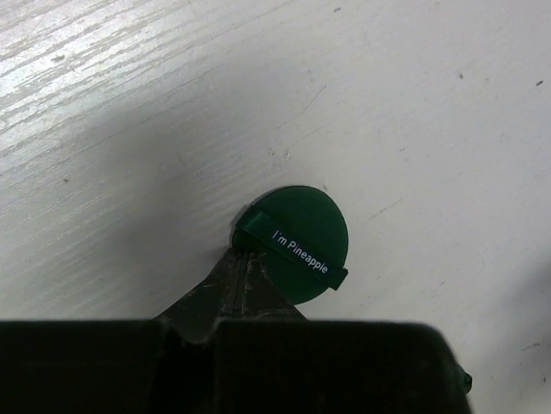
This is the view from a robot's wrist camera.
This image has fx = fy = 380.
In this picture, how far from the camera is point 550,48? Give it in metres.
0.191 metres

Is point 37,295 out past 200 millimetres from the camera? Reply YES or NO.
NO

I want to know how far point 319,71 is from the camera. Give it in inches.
5.8 inches

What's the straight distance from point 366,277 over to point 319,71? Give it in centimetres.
9.4 centimetres

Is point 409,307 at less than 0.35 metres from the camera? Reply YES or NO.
YES

